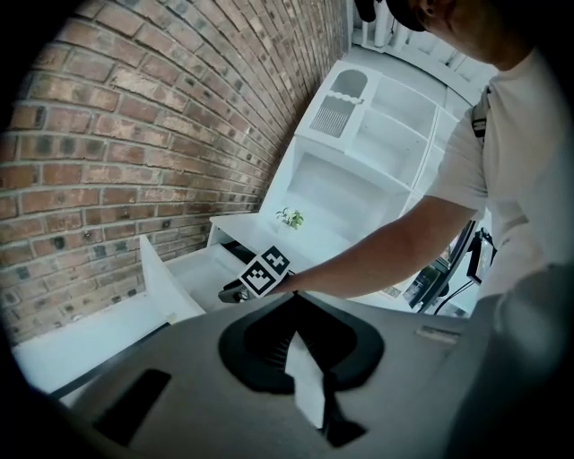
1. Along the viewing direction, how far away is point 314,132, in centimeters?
63.6
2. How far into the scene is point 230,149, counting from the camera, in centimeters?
52.4
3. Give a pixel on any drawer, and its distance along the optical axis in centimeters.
193,269, 44.7 cm
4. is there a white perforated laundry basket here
No
